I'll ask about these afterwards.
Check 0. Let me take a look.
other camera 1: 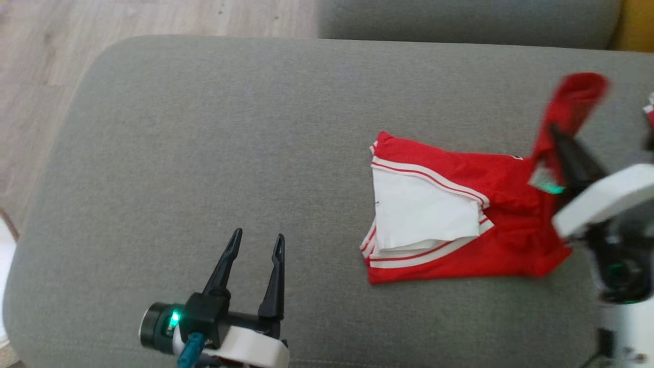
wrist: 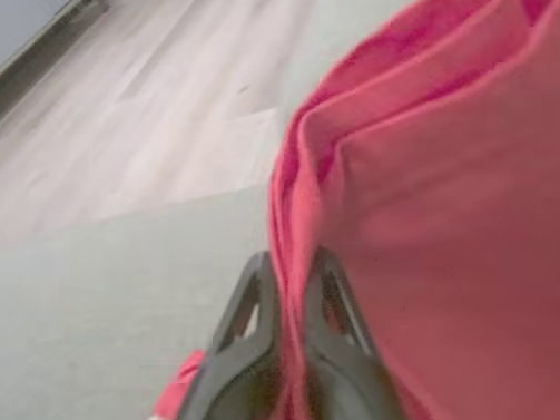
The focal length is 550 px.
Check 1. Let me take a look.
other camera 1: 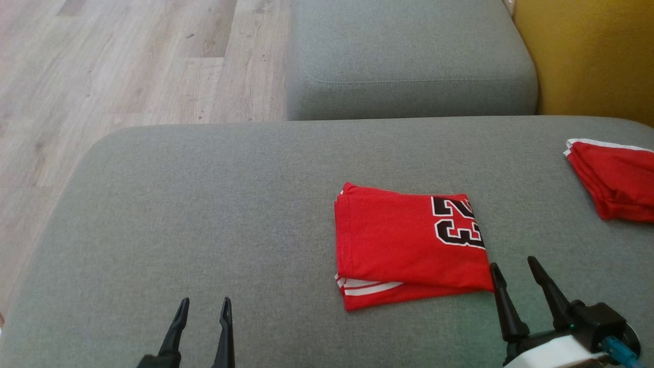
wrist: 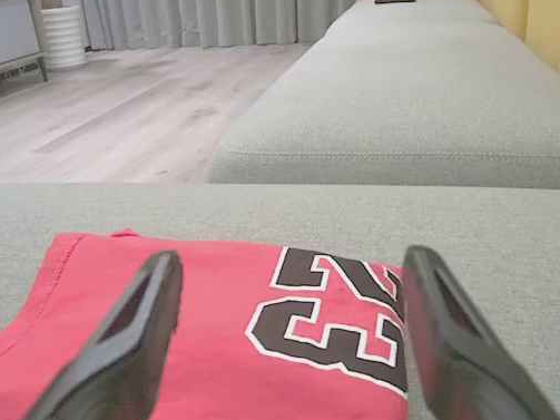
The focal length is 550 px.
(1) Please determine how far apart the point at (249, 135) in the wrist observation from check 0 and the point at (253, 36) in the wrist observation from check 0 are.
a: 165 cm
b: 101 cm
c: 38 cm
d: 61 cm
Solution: d
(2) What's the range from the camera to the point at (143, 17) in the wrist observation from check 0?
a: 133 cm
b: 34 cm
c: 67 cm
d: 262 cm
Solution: d
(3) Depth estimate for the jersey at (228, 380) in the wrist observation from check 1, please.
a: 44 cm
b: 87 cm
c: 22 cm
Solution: c
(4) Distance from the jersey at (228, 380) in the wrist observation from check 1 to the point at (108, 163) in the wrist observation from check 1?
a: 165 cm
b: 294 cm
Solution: a
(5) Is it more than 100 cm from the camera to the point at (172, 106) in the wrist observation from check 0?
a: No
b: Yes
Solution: b
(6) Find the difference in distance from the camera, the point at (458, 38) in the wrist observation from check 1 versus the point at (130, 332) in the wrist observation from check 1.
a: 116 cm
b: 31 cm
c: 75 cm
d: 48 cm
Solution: a
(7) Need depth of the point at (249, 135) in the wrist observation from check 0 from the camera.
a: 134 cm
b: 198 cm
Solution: a
